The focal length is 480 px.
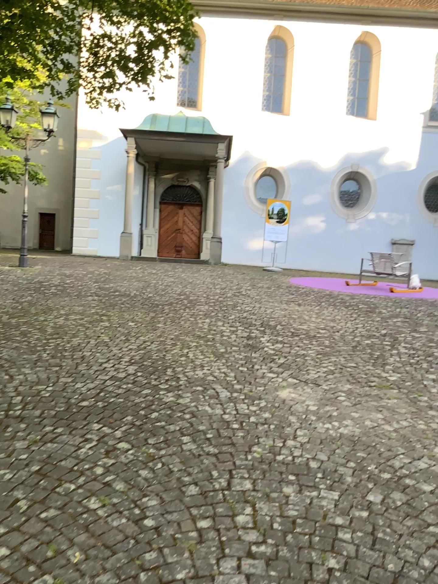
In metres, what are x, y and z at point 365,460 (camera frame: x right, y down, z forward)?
(0.85, 1.01, 2.79)

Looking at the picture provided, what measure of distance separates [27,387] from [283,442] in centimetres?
197

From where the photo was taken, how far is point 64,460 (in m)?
2.60

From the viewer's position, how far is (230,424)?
3.22 metres

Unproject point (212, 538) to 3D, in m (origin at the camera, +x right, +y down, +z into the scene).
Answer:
(-0.02, 1.05, 2.02)

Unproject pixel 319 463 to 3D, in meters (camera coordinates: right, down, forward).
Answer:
(0.57, 1.00, 2.74)

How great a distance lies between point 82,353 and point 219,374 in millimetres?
1344

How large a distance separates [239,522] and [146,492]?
487 millimetres

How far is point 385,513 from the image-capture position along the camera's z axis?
2.25 meters

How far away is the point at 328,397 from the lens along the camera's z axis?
3.92 metres

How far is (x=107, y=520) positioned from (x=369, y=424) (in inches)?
77.8

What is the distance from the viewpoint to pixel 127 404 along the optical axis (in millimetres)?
3471

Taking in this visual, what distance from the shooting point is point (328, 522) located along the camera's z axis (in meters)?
2.17

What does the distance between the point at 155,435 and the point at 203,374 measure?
4.45 feet

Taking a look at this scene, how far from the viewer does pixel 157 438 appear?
9.66ft

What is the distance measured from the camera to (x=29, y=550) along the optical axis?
6.19ft

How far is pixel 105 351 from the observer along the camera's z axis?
4754 mm
